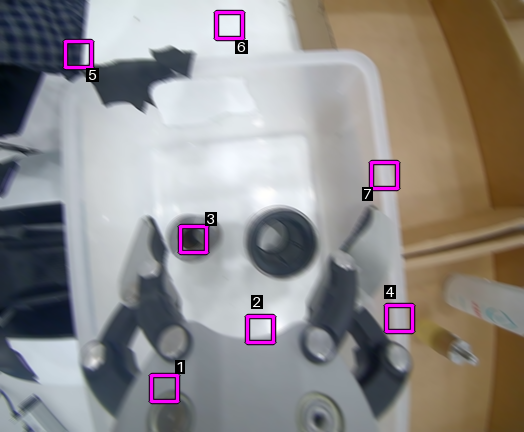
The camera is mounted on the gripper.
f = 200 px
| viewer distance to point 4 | 4.3 inches |
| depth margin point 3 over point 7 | 1.9 inches |
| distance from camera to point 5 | 12.3 inches |
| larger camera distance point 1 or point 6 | point 6 |
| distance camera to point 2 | 8.0 inches |
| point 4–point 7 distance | 3.3 inches |
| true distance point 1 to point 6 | 12.4 inches |
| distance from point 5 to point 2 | 20.1 inches |
